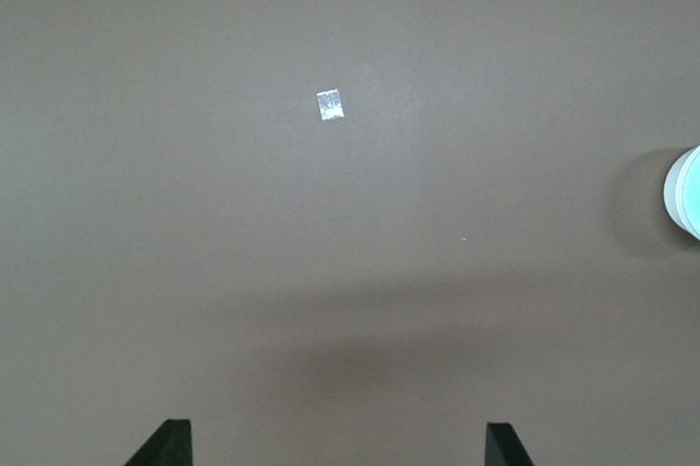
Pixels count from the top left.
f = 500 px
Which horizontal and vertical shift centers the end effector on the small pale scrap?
Shift 4 cm to the left and 18 cm up.
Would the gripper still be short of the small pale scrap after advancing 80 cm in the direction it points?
No
